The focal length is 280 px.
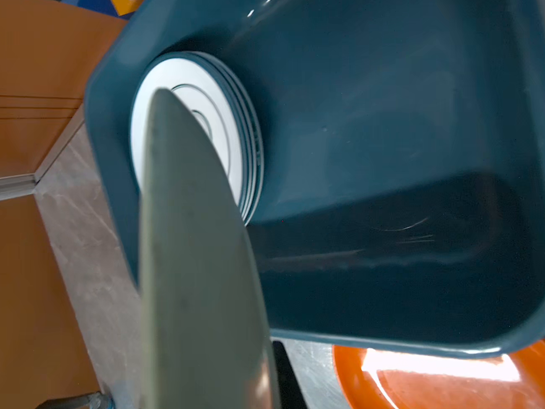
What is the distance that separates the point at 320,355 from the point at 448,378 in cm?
10.5

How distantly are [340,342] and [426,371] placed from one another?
0.10 meters

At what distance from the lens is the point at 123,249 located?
1.018ft

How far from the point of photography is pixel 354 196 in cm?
22.0

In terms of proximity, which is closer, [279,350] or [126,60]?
[279,350]

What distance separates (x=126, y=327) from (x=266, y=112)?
494mm

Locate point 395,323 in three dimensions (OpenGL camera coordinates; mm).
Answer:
(68, -62, -166)

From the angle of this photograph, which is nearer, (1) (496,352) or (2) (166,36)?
(1) (496,352)

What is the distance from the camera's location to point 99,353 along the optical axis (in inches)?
25.64

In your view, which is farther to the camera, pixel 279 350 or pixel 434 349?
pixel 434 349

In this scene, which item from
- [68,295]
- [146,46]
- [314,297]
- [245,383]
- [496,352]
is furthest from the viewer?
[68,295]

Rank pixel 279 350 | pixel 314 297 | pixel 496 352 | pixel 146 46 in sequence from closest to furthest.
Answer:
pixel 279 350 < pixel 496 352 < pixel 314 297 < pixel 146 46

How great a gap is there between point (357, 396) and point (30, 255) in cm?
80.4

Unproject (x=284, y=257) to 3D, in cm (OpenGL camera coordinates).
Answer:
(1.0, -4.6, -26.9)

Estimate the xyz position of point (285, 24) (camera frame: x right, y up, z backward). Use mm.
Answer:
(10, 131, -216)

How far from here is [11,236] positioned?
2.154 feet

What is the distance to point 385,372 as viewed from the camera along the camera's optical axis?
0.25 meters

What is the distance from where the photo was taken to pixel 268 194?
26.4cm

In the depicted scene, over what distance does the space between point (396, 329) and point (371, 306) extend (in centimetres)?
2.6

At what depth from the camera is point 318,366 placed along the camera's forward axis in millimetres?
288

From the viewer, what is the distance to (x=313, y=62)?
21.2 cm

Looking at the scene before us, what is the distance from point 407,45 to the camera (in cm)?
17.9

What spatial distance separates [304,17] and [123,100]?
0.22m
